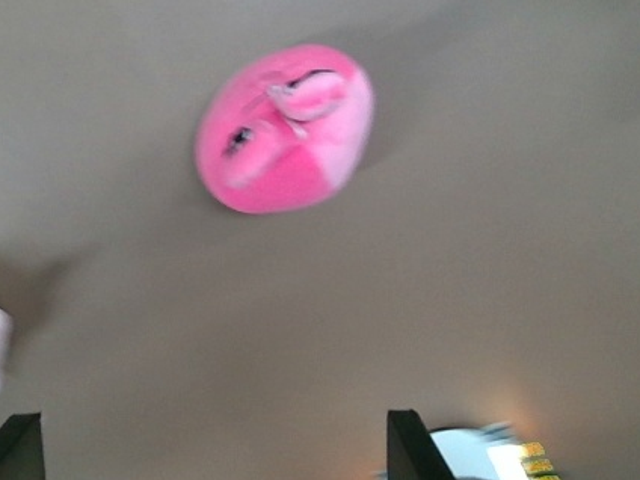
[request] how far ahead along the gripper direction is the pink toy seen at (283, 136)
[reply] 0.424 m
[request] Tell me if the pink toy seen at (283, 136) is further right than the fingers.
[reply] yes
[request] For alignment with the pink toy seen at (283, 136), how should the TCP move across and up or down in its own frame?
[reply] right by 0.043 m, then up by 0.081 m
